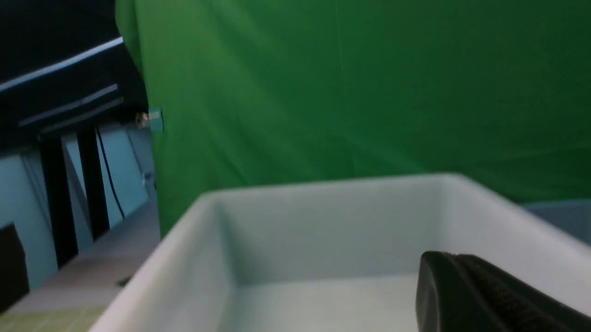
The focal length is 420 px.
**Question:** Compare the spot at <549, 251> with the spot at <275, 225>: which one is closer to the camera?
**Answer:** The spot at <549, 251>

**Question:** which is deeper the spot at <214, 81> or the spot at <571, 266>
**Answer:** The spot at <214, 81>

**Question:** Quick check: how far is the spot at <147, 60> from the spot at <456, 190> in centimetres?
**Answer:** 49.4 centimetres

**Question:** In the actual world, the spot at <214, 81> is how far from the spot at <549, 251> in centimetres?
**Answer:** 47.9 centimetres

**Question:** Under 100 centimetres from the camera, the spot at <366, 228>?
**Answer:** Yes

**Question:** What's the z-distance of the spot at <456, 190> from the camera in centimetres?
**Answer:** 60.3 centimetres

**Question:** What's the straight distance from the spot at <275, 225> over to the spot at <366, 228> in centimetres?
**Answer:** 13.8 centimetres

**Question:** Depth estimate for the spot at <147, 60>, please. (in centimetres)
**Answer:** 62.9 centimetres

